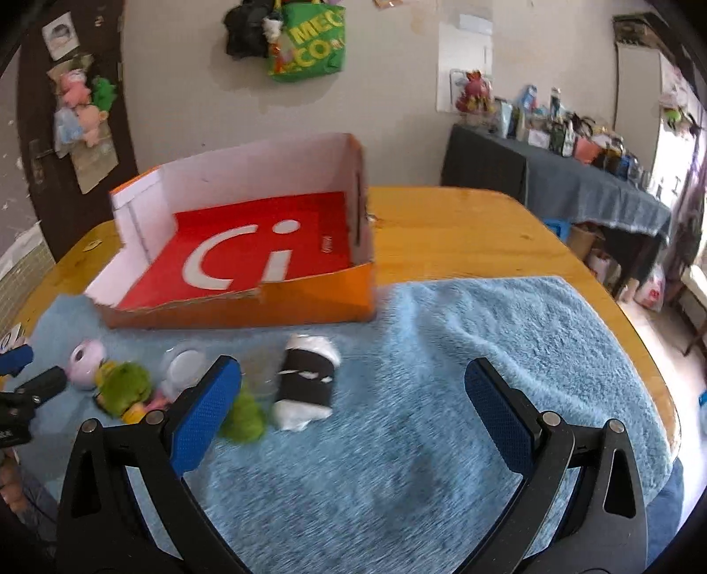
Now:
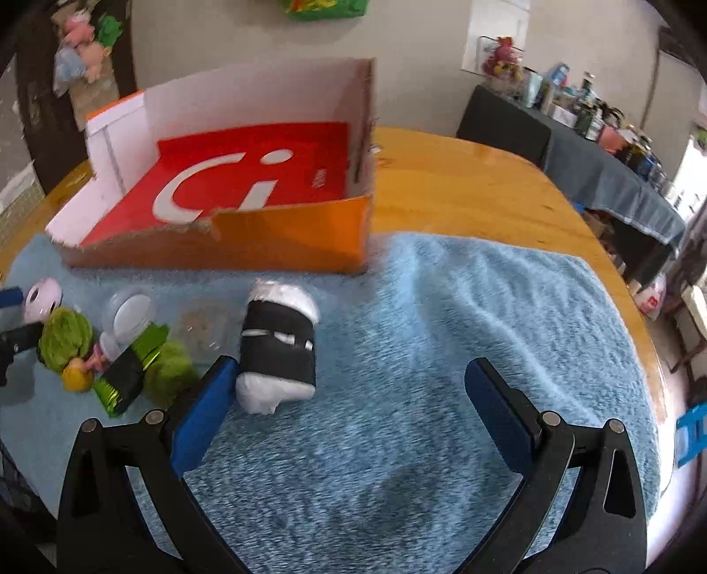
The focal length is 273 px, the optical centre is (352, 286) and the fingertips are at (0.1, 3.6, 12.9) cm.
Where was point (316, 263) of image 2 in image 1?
[335, 315]
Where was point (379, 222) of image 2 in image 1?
[381, 277]
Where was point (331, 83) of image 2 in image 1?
[325, 159]
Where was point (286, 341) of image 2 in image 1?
[308, 376]
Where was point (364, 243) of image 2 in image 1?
[373, 296]
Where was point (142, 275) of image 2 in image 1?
[188, 334]
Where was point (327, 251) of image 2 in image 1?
[344, 305]
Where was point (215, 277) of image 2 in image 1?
[255, 333]
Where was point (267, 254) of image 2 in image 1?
[297, 313]
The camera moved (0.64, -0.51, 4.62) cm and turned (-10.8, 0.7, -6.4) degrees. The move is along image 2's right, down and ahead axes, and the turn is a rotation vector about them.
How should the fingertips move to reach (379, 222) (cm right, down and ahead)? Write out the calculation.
Match in image 1: (381, 277)
Lens distortion: small
Without the rotation = (381, 277) rotated by (10.8, -0.7, 6.4) degrees = (382, 228)
Parallax in y = 228 - 222 = 6 px, too small to triangulate
Depth by eye ≈ 20.4 cm
Right of the camera = (x - centre x) * depth / focal length = (379 - 352) * 20.4 / 273 = 2.0 cm
Down from the camera = (y - centre y) * depth / focal length = (222 - 286) * 20.4 / 273 = -4.8 cm
Offset = (right, down, depth) - fingertips = (2.0, -4.8, 20.4) - (0.1, 3.6, 12.9) = (1.9, -8.4, 7.5) cm
Between the fingers? no
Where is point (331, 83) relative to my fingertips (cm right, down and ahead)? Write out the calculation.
Match in image 1: (325, 159)
Lens distortion: too large to triangulate
Depth by eye ≈ 22.2 cm
Right of the camera ≈ -2.1 cm
Down from the camera ≈ -20.7 cm
Offset = (right, down, depth) - fingertips = (-2.1, -20.7, 22.2) - (0.1, 3.6, 12.9) = (-2.2, -24.3, 9.3) cm
Between the fingers? no
